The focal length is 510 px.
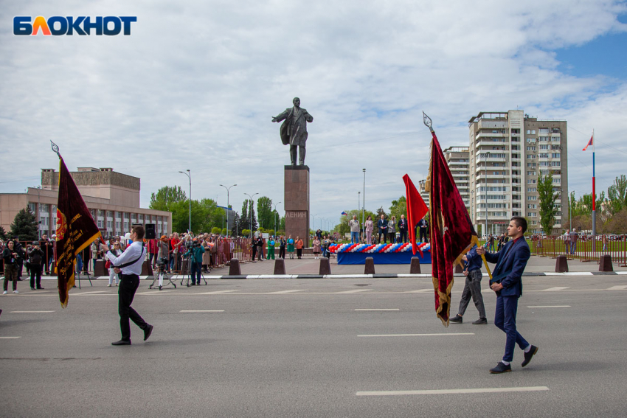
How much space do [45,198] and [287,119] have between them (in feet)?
189

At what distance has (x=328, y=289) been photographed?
53.6ft

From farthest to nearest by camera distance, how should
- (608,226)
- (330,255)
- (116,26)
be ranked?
(608,226) > (330,255) > (116,26)

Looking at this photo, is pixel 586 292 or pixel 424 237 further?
pixel 424 237

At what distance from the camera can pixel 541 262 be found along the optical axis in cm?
2855

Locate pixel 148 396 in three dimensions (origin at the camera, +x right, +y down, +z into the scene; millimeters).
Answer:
(-1705, 1938, 5297)

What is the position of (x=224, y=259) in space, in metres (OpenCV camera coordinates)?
(-4.83, 2.77, 27.84)

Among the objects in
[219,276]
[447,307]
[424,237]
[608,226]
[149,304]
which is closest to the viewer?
[447,307]

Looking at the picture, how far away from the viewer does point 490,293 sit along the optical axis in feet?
47.6

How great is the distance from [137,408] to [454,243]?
4263mm

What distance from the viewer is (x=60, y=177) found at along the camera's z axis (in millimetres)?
9852

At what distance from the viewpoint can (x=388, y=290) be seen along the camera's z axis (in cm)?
1582

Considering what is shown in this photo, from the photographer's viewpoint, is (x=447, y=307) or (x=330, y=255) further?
(x=330, y=255)

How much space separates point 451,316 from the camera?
10336 millimetres

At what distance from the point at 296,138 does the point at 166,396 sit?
3103cm

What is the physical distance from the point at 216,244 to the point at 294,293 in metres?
11.8

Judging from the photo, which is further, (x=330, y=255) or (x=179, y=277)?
(x=330, y=255)

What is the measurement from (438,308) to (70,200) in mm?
6993

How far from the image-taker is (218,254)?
26.3 m

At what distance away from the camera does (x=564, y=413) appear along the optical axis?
4.66 metres

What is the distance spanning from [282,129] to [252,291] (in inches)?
841

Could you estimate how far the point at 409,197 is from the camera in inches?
696

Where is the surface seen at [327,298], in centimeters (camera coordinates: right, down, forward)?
(37, 241, 1371)
